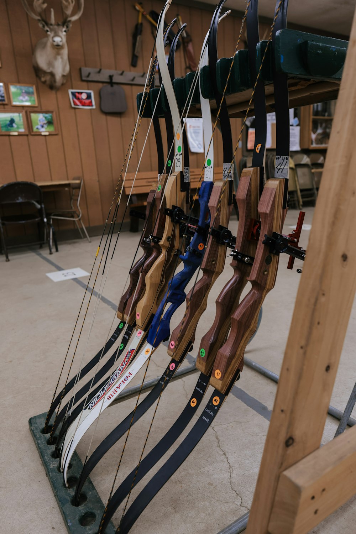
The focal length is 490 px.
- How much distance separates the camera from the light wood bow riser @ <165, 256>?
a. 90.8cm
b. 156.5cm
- b
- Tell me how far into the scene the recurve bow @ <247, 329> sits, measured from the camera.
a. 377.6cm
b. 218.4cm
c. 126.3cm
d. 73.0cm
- c
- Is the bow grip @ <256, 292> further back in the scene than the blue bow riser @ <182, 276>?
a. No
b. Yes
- a
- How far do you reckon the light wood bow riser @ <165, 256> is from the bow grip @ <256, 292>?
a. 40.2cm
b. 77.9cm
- a
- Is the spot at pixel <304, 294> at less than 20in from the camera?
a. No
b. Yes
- a
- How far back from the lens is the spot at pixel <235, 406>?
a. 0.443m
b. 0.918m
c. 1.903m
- c
